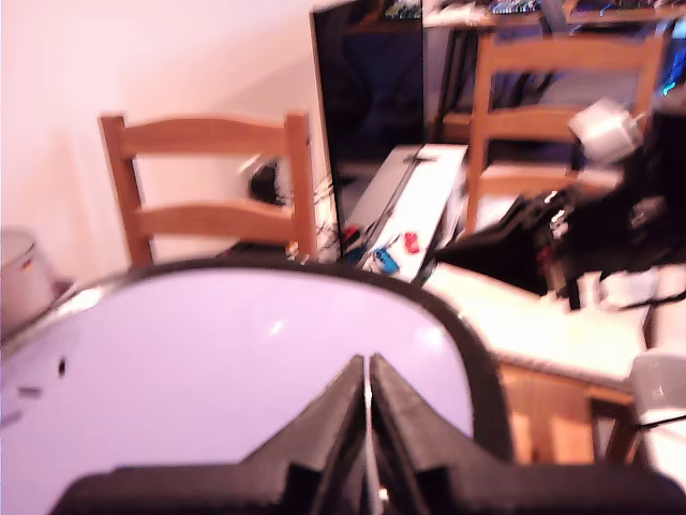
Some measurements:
Operator: what is distance of the surface at (405, 491) to the camera
Robot: 8.2 cm
Operator: what is distance of the surface at (571, 476) to the camera
Robot: 5.5 cm
Operator: what is distance of the surface at (468, 482) to the camera
Robot: 5.4 cm
Operator: what is distance of the surface at (339, 401) to the camera
Robot: 10.2 cm
Operator: what is distance of the surface at (661, 487) to the camera
Robot: 5.3 cm
